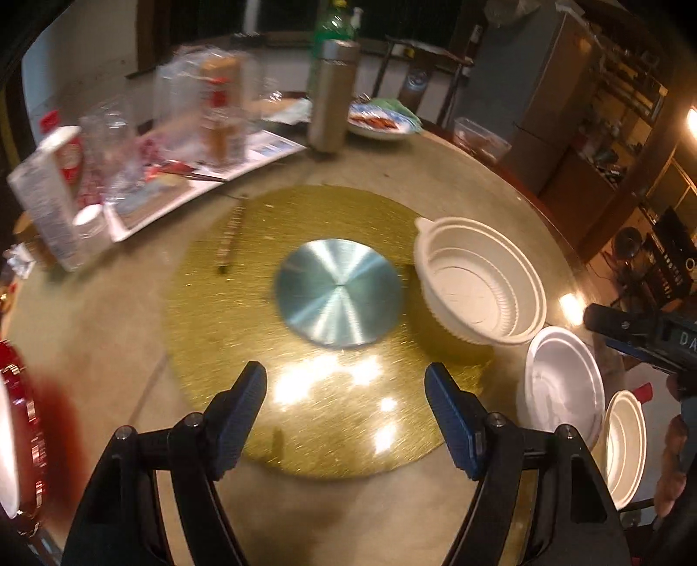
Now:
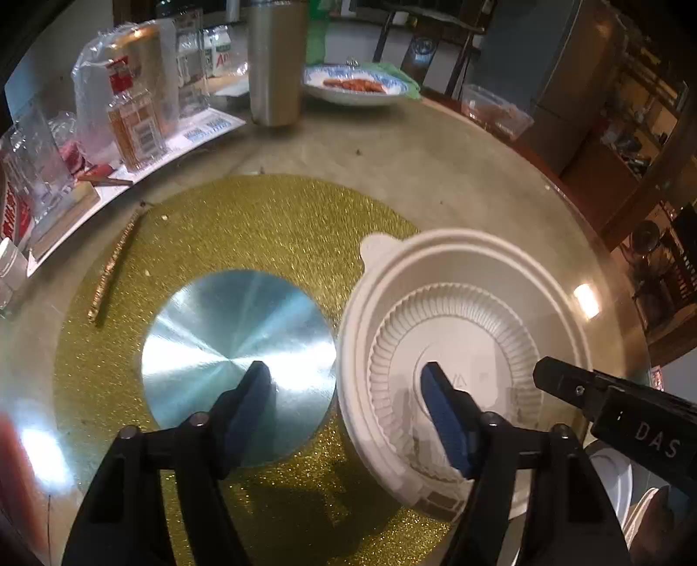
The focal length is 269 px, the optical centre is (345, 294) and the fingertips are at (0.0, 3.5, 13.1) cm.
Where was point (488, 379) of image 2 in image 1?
[488, 311]
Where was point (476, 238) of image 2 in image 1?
[474, 223]
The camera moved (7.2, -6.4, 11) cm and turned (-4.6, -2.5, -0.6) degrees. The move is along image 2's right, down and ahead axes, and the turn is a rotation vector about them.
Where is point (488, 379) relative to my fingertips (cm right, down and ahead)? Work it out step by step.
In image 1: (488, 311)
Lens distortion: too large to triangulate
Depth by eye ~ 14.3 cm
Right of the camera ~ 8.8 cm
Down from the camera ~ 5.3 cm
Offset = (right, down, depth) - fingertips = (8.8, 5.3, 14.3) - (0.0, 3.5, 13.1) = (8.8, 1.8, 1.2) cm
Between the fingers? no
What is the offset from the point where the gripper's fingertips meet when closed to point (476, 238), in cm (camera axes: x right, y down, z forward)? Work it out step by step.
In image 1: (474, 223)
Lens distortion: too large to triangulate
Depth by eye ~ 13.6 cm
Right of the camera ~ 7.4 cm
Down from the camera ~ -3.1 cm
Offset = (right, down, depth) - fingertips = (7.4, -3.1, 13.6) - (0.0, 3.5, 13.1) = (7.4, -6.6, 0.5) cm
Between the fingers? no
